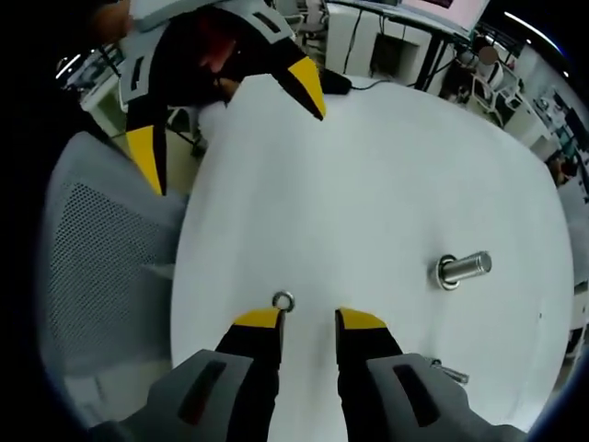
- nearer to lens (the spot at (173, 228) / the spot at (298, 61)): the spot at (298, 61)
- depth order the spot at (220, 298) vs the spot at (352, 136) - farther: the spot at (352, 136)
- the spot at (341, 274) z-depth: 16.3 cm
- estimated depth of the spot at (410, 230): 17.5 cm
